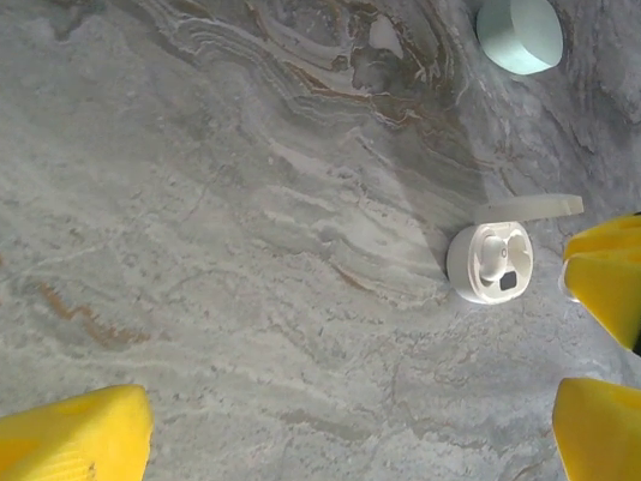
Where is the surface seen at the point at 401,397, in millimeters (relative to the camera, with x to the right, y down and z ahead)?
(36, 70, 210)

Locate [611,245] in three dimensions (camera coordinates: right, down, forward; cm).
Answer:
(12.9, 0.2, 20.1)

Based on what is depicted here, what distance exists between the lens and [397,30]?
0.219 meters

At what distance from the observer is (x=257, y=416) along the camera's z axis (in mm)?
166

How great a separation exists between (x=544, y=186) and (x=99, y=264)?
26.7 cm

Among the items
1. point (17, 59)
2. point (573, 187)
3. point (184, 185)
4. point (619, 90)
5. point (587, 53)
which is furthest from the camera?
point (619, 90)

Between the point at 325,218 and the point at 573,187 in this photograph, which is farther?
the point at 573,187

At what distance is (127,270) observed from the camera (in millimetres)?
142

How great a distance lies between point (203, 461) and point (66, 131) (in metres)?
0.109

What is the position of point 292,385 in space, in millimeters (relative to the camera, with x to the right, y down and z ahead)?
(-10, 53, 175)

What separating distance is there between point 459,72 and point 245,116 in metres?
0.136

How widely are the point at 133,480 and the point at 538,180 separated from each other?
28.1 cm

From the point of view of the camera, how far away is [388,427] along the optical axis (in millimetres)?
204

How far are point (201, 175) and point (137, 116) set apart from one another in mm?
26

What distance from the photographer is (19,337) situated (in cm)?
12.5

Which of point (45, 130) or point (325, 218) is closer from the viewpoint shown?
point (45, 130)

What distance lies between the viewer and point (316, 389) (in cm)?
18.2

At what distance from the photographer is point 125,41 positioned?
5.65 inches

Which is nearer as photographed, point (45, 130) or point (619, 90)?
point (45, 130)

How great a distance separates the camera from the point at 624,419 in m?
0.069

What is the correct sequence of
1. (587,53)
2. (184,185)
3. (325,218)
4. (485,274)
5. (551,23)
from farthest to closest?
(587,53)
(551,23)
(485,274)
(325,218)
(184,185)

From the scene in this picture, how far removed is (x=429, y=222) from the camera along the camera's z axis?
0.741ft

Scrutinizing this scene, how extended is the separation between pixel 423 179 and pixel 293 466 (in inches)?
5.38
